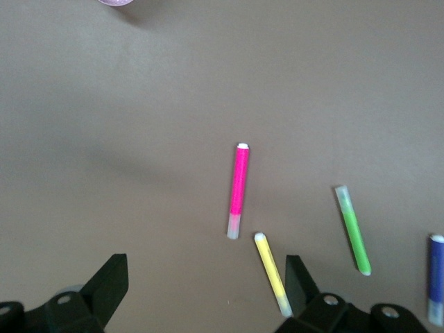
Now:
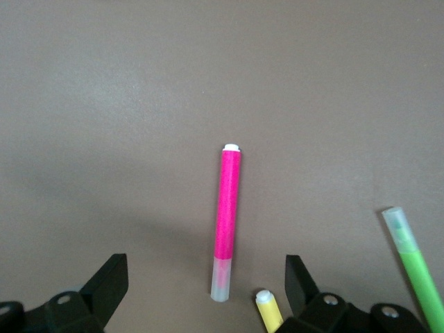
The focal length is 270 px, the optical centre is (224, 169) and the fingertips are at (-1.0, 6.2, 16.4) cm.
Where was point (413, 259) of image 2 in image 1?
[350, 217]
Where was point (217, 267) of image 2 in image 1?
[231, 219]
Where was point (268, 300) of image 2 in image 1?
[262, 238]
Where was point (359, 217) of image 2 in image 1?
[320, 190]
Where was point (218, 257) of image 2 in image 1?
[232, 213]
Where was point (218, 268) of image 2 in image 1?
[232, 219]
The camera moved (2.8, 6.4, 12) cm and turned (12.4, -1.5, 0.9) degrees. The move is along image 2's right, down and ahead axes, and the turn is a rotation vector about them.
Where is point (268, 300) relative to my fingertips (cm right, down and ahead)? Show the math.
In image 1: (262, 238)
Lens distortion: small
Without the rotation = (262, 238) rotated by (-12.4, 1.5, -0.9) degrees = (274, 305)
Shift in x = 274 - 268 = 6 px, too small to triangulate
Estimated depth ~ 22.3 cm
Right of the camera = (x - centre x) * depth / focal length = (268 - 224) * 22.3 / 270 = 3.6 cm
Down from the camera = (y - centre y) * depth / focal length = (300 - 169) * 22.3 / 270 = 10.8 cm
Offset = (right, down, depth) - fingertips = (3.6, 10.8, 22.3) - (-1.0, 6.2, 16.4) = (4.6, 4.6, 5.9) cm
If I closed now, would that point be between the fingertips? no
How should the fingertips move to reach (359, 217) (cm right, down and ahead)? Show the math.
In image 1: (320, 190)
Lens distortion: small
Without the rotation = (320, 190) rotated by (-12.4, 1.5, -0.9) degrees = (333, 250)
Shift in y = 250 - 217 = 33 px
Pixels from centre = 250 - 169 = 81 px
Depth = (focal length * move down - pixels from centre * move ahead) / shift = (270 * 6.4 - 81 * 12) / 33 = (1728 - 972) / 33 = 756 / 33 = 22.9 cm
Right of the camera = (x - centre x) * depth / focal length = (359 - 224) * 22.9 / 270 = 11.4 cm
Down from the camera = (y - centre y) * depth / focal length = (217 - 169) * 22.9 / 270 = 4.1 cm
Offset = (right, down, depth) - fingertips = (11.4, 4.1, 22.9) - (-1.0, 6.2, 16.4) = (12.4, -2.1, 6.5) cm
If I closed now, would that point be between the fingertips? no
